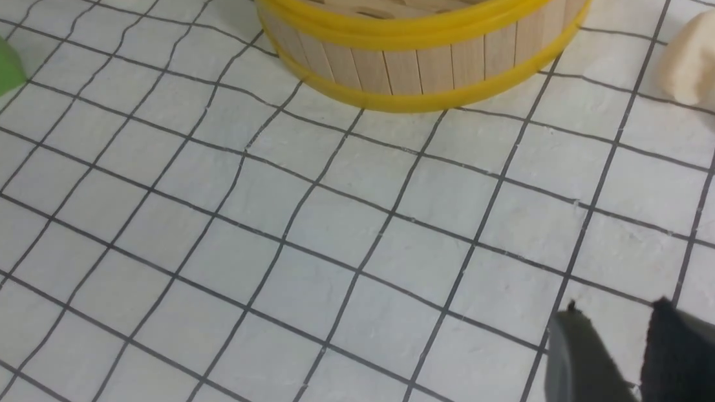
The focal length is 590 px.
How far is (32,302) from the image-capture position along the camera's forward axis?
339mm

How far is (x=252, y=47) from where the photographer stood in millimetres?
402

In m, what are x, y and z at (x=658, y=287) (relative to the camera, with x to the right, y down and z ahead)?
(0.142, 0.041, 0.270)

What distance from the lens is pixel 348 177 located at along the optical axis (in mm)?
336

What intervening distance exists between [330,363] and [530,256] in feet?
0.369

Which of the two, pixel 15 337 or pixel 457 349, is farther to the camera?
pixel 15 337

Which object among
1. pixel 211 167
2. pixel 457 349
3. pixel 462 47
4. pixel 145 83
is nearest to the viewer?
pixel 457 349

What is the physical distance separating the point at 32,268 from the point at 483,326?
0.259 m

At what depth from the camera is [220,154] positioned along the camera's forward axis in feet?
1.190

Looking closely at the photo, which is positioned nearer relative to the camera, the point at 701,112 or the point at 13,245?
the point at 701,112

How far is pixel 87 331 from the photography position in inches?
12.70

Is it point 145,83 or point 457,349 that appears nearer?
point 457,349

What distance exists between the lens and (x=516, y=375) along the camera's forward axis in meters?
0.264

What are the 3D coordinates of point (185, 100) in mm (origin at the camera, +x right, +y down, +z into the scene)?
(-112, -65, 390)

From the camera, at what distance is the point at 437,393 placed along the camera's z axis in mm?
267

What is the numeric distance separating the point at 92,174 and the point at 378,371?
22.3 cm

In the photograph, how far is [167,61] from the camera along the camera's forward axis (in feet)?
1.352

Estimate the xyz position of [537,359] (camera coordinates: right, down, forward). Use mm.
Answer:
(83, 73, 266)

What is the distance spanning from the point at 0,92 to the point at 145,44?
4.19 inches

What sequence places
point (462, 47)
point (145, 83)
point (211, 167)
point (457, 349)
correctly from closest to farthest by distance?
point (457, 349) → point (462, 47) → point (211, 167) → point (145, 83)

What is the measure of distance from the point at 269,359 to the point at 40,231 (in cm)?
17.2

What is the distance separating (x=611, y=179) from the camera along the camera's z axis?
0.303 meters

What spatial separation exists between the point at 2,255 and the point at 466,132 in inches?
11.12
